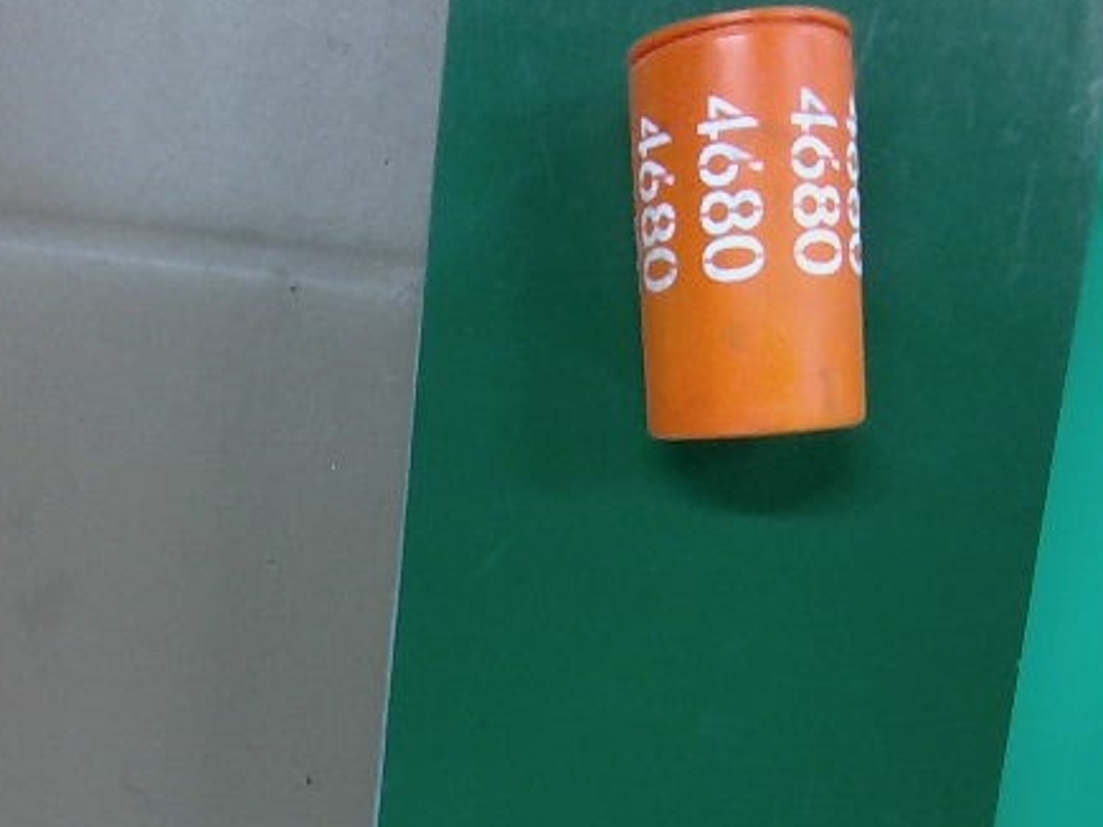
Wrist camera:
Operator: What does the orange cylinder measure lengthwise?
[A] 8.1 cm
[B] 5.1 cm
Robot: A
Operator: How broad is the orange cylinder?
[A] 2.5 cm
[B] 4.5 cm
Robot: B
